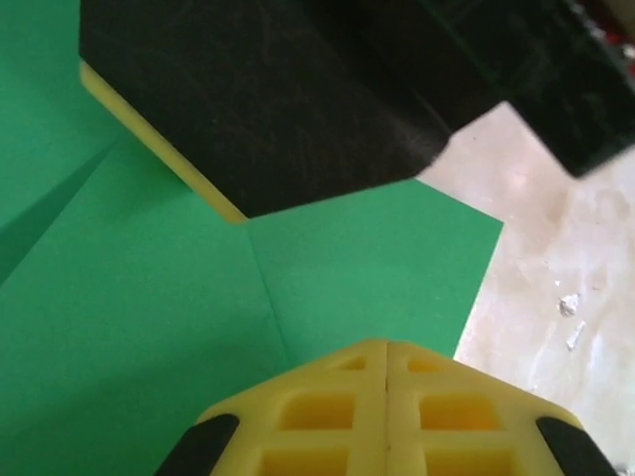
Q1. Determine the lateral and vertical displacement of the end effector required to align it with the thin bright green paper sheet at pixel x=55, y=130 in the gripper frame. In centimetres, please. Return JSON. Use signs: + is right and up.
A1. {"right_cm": -7.2, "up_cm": 3.8}

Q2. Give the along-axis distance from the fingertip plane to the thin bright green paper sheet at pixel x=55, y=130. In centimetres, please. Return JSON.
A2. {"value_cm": 2.9}

